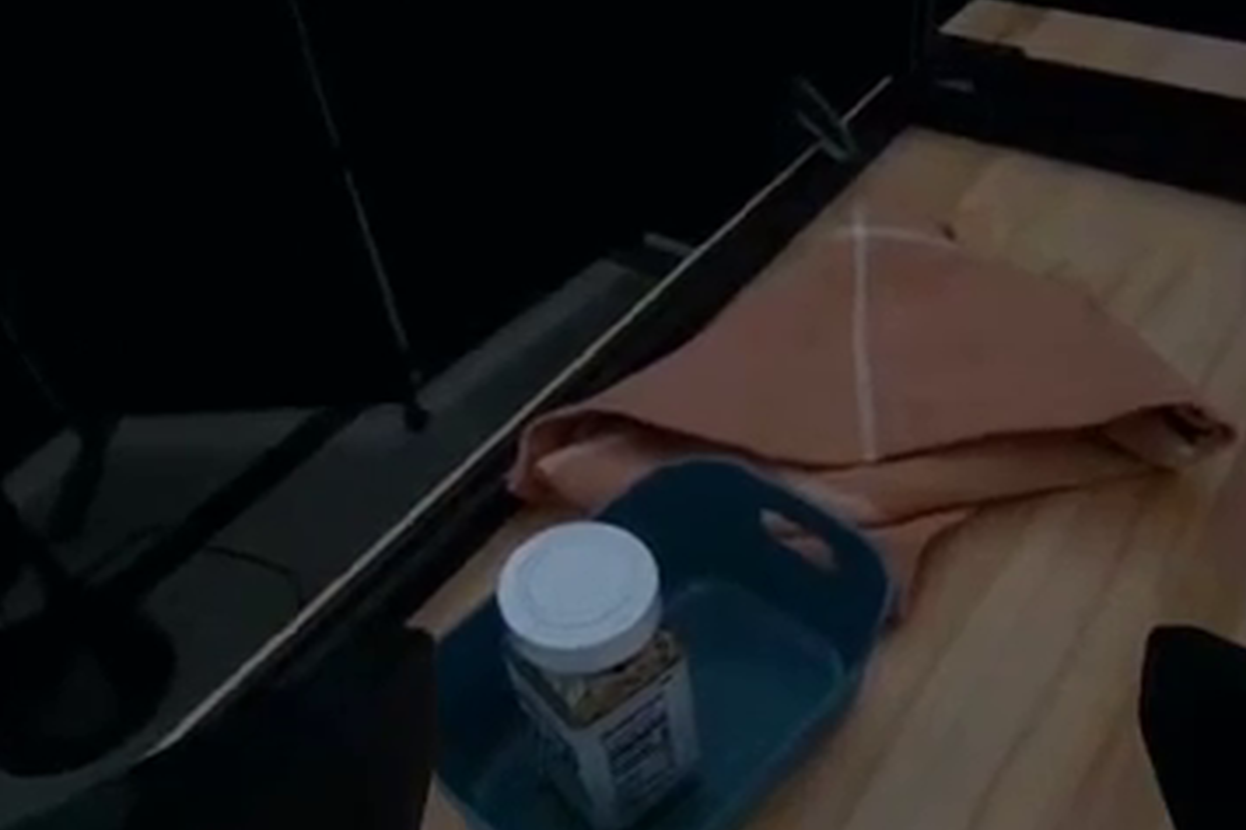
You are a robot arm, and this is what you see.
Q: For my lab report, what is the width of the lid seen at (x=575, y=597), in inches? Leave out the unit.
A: 1.7
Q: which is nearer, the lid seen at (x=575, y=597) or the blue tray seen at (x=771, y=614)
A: lid
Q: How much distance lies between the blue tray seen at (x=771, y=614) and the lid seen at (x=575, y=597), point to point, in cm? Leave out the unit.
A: 13.5
